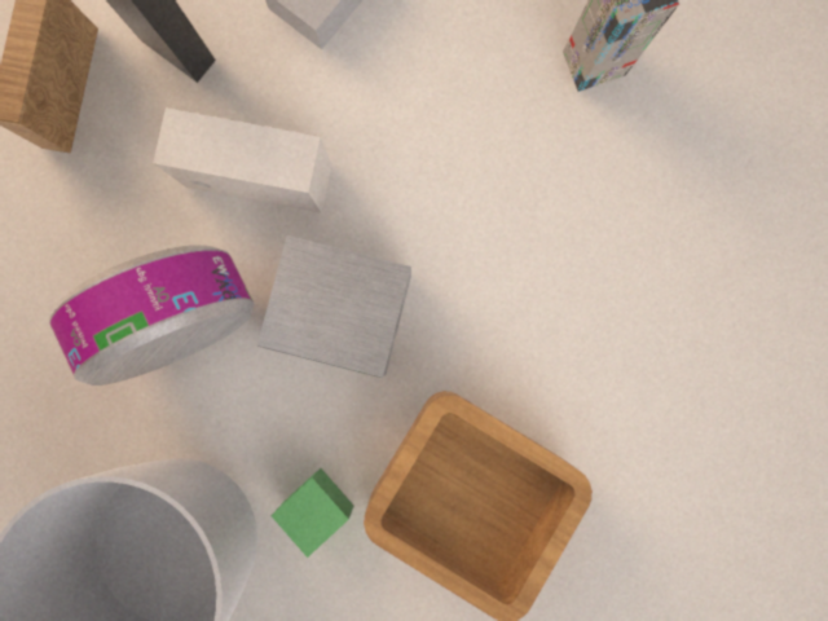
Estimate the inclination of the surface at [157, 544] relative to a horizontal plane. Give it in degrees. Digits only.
0
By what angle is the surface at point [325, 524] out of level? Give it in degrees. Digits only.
0
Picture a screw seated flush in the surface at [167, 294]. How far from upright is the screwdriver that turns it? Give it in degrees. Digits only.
28
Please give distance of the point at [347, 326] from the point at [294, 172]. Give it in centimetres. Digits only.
7.9
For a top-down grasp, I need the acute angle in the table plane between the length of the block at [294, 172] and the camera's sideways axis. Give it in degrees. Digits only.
11
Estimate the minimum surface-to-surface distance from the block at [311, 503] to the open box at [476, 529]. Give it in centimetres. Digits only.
0.8
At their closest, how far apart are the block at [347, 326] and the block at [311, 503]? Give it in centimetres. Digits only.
5.6
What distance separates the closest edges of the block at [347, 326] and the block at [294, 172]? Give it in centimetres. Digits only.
2.1
